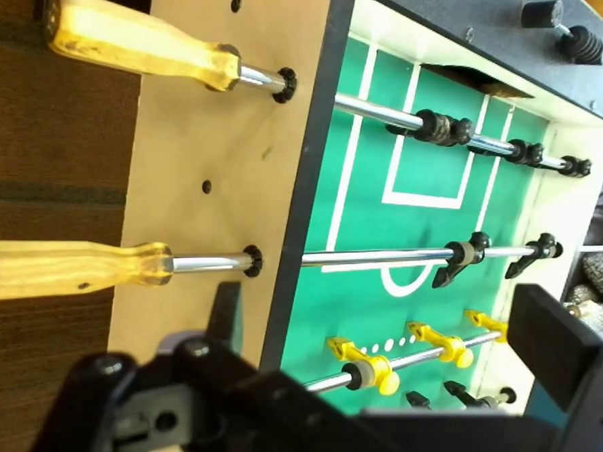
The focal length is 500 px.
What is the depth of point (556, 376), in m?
0.132
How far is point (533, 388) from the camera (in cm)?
98.7
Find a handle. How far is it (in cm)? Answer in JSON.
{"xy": [26, 269], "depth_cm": 29.4}
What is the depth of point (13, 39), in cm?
100.7
